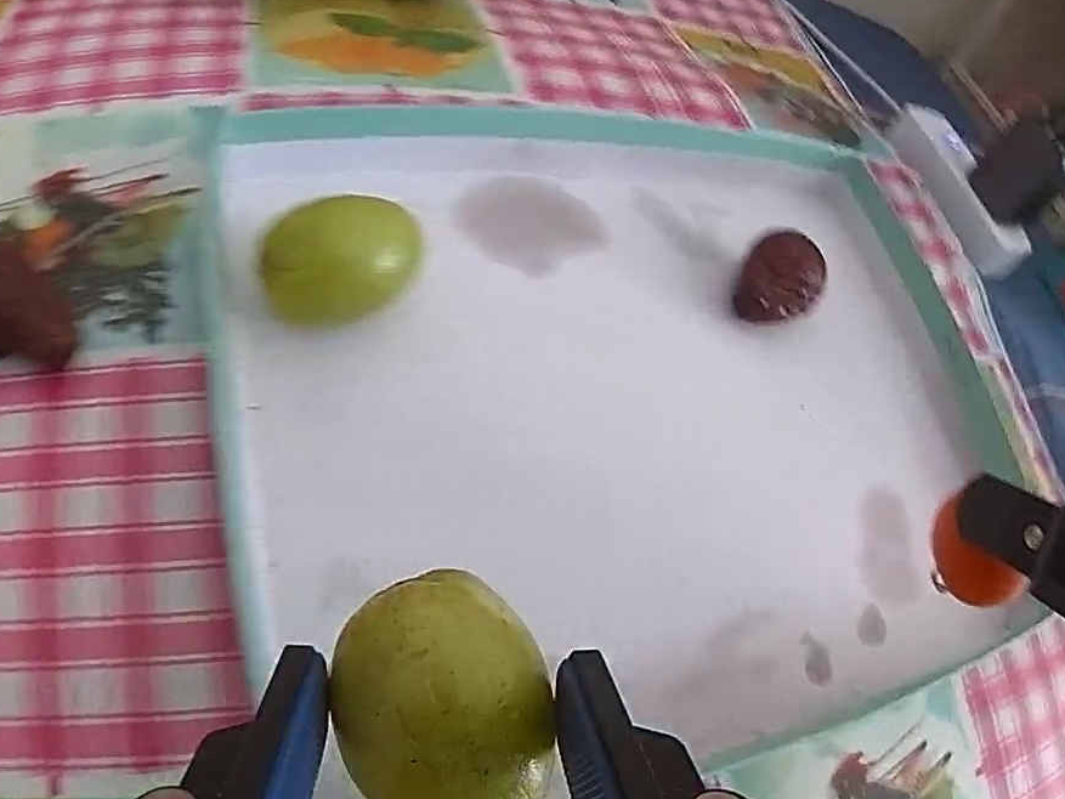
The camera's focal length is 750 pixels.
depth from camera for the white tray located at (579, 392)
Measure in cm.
Somewhere near 23.6 cm.
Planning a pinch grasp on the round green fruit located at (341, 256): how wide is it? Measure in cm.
Roughly 4.9 cm.
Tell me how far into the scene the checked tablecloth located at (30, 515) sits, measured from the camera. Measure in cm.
About 18.9 cm.
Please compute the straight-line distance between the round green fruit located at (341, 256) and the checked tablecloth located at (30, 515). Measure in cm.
Roughly 11.5 cm.
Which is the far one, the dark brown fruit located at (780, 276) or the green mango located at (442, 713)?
the dark brown fruit
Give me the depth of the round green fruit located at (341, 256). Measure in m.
Depth: 0.202 m.
